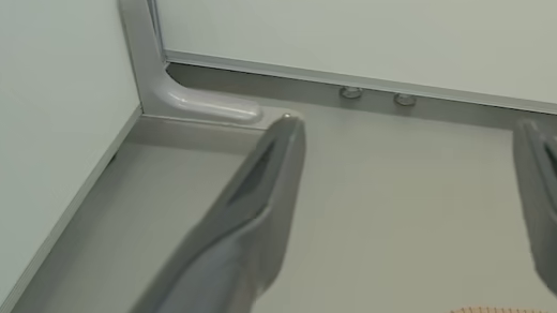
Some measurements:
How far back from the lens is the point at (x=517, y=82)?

roughly 28.5 in

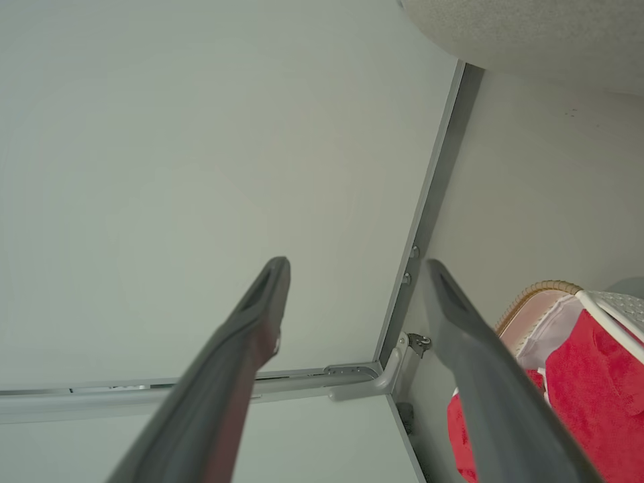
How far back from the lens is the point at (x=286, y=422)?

roughly 32.2 in

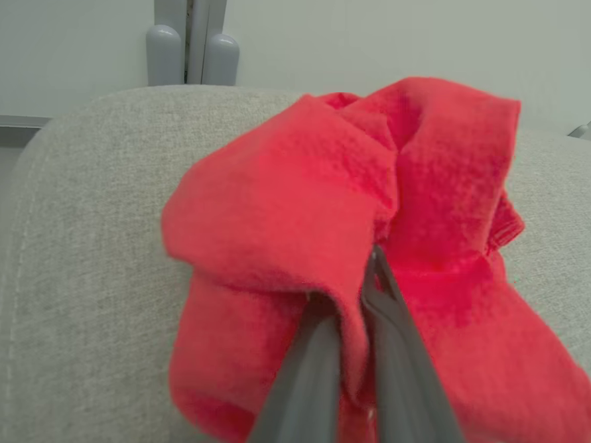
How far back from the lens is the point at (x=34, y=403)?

roughly 4.4 in

